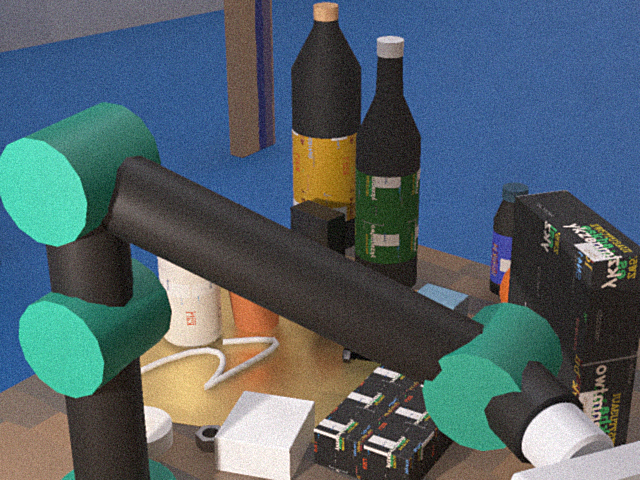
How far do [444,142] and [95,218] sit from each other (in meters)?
2.829

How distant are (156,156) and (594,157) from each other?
2.761m

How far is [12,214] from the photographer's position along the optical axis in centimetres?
82.3

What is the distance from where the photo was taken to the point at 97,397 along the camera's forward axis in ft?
2.899

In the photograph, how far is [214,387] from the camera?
1.167 meters

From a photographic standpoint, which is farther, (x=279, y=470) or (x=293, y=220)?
(x=293, y=220)

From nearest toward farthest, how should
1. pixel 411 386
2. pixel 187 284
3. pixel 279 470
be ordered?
1. pixel 279 470
2. pixel 411 386
3. pixel 187 284

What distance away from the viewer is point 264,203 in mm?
3129

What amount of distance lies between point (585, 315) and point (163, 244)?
39.0 centimetres

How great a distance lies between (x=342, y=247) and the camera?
138.3cm

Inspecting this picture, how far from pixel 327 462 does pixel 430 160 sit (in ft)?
8.019

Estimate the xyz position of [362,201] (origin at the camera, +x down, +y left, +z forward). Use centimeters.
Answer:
(-4.5, -5.0, 131.8)

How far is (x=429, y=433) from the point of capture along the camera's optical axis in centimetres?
102.1

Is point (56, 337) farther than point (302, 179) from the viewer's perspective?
No

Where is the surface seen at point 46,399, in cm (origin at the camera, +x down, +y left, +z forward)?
(16.3, 28.0, 115.0)

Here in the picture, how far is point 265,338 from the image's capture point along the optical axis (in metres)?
1.246

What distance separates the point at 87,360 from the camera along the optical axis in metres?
0.846

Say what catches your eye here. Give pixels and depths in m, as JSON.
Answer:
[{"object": "bottle", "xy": [326, 117], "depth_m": 1.383}, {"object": "nut", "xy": [206, 438], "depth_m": 1.063}]
